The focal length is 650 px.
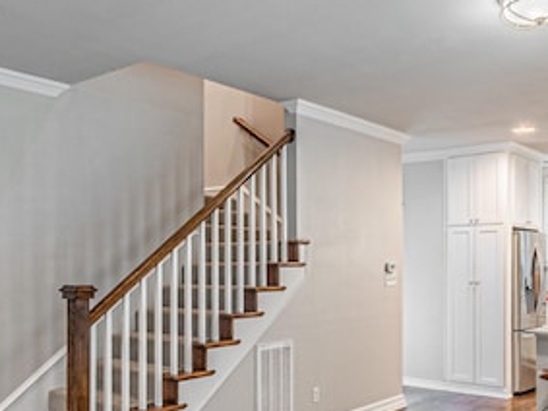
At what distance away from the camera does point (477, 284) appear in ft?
22.6

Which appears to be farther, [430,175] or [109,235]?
[430,175]

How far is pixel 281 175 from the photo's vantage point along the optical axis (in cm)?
508

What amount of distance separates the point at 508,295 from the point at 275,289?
10.1 feet

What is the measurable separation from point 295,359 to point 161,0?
2831 mm

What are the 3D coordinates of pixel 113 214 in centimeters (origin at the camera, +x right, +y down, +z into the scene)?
(-122, 8, 501)

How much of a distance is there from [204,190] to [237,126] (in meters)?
0.98

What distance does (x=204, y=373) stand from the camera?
4.14 metres

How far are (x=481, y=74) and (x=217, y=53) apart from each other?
1761mm

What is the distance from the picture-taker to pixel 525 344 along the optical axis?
6.79m

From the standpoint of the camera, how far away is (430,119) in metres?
5.75

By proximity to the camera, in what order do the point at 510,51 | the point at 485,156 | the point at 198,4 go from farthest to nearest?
the point at 485,156 → the point at 510,51 → the point at 198,4

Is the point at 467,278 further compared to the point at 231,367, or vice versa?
the point at 467,278

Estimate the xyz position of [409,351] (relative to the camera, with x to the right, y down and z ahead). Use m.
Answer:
(1.57, 1.70, 7.42)

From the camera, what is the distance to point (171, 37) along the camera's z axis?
3.78m

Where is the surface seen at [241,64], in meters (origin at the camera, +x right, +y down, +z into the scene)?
(-0.20, -0.87, 4.25)

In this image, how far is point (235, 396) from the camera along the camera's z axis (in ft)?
14.6

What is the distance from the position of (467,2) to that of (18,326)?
337 cm

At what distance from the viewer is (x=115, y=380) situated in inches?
173

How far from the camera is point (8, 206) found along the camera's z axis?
4385mm

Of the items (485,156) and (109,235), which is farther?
(485,156)

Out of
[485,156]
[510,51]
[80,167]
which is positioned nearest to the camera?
[510,51]

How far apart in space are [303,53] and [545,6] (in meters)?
1.41
